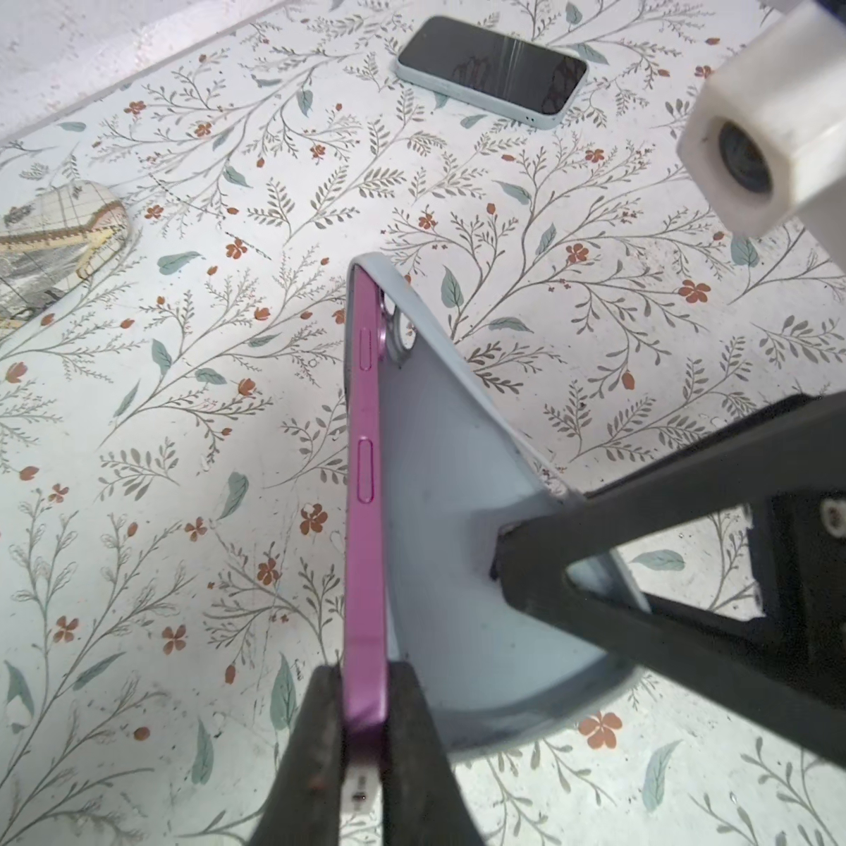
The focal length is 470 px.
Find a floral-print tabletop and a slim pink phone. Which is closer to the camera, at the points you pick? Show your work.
Floral-print tabletop: pixel (18, 438), depth ≈ 30.5 cm
Slim pink phone: pixel (365, 512), depth ≈ 10.4 cm
Compare the depths: 10.4 < 30.5
Closer to the camera: slim pink phone
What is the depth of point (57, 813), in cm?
22.6
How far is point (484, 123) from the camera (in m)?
0.379
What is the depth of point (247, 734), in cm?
23.1
